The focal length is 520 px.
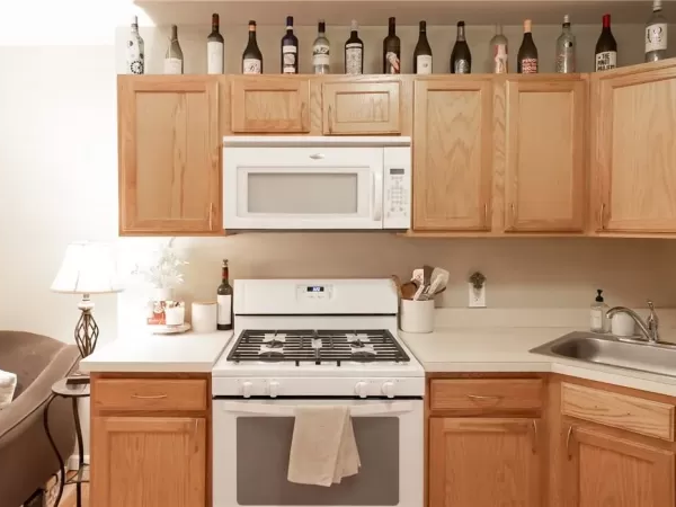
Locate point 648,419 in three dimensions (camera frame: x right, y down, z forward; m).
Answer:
(1.00, 0.54, 1.72)

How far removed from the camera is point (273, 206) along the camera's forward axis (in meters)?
2.16

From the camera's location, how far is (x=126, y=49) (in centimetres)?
230

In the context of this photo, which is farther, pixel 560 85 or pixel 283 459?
pixel 560 85

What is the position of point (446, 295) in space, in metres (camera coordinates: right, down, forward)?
(0.53, 0.21, 2.58)

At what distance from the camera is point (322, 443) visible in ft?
5.84

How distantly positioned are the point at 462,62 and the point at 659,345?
4.75ft

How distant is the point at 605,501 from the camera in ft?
5.98

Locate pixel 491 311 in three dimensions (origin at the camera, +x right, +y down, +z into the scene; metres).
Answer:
(0.75, 0.28, 2.57)

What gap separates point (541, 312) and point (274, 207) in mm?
1409

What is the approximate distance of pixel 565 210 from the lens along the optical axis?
87.7 inches

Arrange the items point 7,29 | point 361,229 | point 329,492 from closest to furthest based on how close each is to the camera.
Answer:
1. point 329,492
2. point 361,229
3. point 7,29

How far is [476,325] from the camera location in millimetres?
2562

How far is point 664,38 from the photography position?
2.16 meters

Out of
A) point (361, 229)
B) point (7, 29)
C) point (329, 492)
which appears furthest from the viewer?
point (7, 29)

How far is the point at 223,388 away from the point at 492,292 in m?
1.42

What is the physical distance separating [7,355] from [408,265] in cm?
201

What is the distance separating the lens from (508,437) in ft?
6.23

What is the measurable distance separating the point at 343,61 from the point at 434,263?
1.07m

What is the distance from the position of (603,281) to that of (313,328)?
4.71 ft

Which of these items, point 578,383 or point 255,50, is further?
point 255,50

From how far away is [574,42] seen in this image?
2.42 metres

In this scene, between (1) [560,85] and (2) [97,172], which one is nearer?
(1) [560,85]
